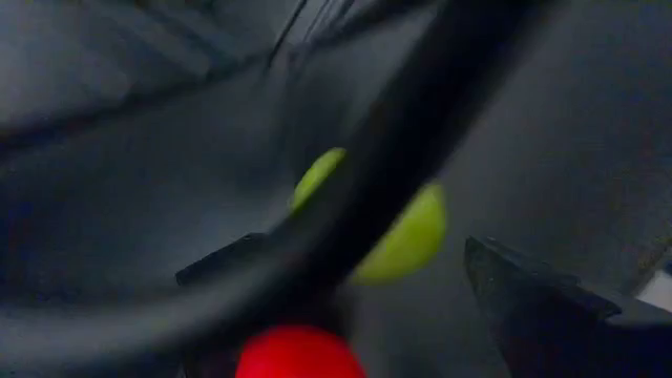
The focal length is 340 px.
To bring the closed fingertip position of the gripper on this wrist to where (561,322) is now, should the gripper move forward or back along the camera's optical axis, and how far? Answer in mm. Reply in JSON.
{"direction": "back", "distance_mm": 42}

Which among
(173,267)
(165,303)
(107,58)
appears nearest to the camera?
(165,303)

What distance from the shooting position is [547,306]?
71 mm

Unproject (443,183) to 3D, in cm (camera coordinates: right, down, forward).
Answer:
(4.7, -0.4, 15.2)

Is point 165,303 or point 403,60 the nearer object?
point 165,303

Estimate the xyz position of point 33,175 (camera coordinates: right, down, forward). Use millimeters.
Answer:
(-125, -7, 137)

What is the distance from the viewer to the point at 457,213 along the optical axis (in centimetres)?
15.7

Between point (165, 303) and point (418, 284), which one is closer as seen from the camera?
point (165, 303)

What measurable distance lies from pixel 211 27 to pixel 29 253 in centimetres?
12.6

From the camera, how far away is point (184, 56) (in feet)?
0.419

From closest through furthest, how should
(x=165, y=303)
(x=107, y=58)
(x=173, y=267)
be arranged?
(x=165, y=303) → (x=107, y=58) → (x=173, y=267)

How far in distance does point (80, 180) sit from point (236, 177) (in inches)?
2.53

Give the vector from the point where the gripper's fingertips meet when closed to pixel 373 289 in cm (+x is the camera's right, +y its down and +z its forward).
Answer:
(0.7, 2.8, 5.6)

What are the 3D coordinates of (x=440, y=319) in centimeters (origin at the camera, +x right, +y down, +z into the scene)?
(5.3, 6.6, 17.4)

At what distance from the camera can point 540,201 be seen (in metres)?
0.158

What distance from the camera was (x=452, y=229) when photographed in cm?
15.9

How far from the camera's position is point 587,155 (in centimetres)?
15.3

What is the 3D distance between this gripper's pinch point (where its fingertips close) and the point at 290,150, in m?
0.058

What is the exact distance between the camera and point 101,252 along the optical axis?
149mm

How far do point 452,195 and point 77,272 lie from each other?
0.172 metres

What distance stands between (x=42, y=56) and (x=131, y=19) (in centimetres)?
3.6

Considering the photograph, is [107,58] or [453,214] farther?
[453,214]

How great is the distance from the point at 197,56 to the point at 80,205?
0.081 m

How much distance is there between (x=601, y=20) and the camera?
0.447ft

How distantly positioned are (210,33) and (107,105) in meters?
0.050

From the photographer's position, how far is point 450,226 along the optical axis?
15.9cm

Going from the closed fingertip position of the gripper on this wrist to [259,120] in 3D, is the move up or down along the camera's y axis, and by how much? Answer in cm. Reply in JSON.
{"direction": "up", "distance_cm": 4.8}
